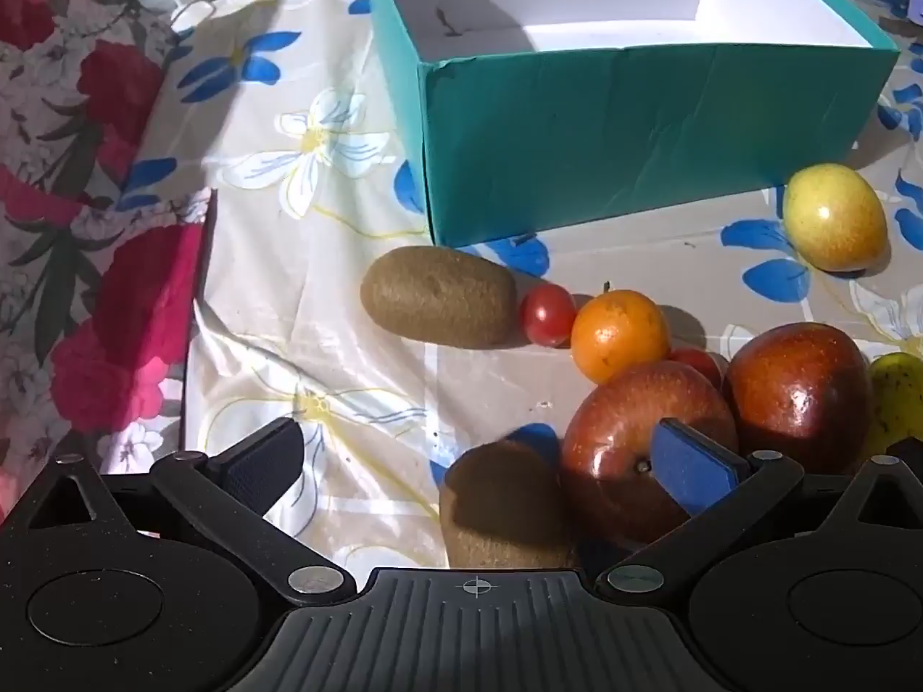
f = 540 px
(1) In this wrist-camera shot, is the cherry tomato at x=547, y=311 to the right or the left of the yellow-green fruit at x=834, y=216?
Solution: Left
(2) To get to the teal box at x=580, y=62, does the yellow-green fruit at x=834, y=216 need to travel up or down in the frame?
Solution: Up
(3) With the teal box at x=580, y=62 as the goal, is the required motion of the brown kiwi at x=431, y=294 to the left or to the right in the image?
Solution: Right
